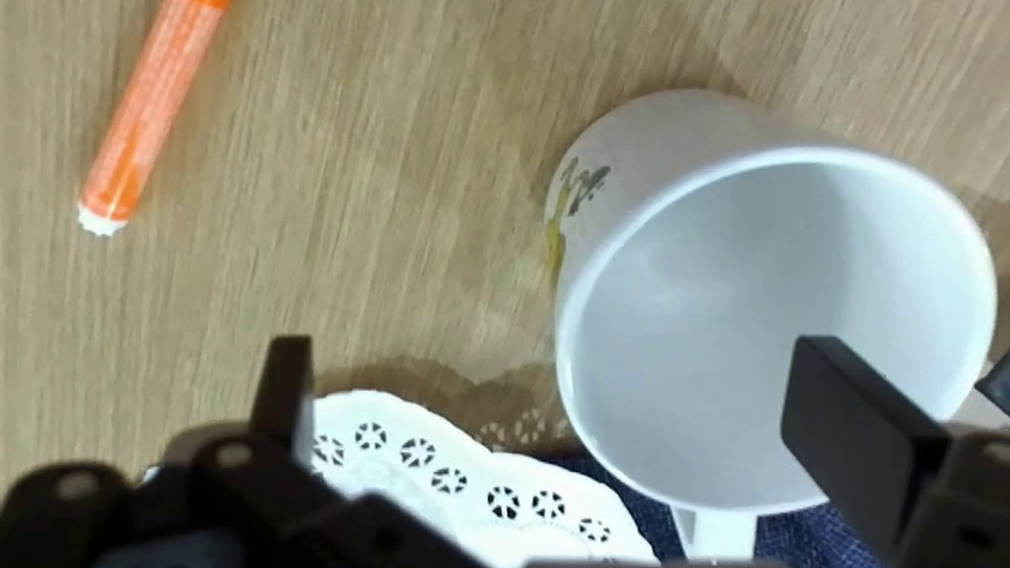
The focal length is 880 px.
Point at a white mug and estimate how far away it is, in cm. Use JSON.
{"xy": [750, 237], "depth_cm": 27.4}
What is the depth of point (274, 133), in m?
0.263
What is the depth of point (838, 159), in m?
0.175
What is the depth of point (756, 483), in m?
0.216
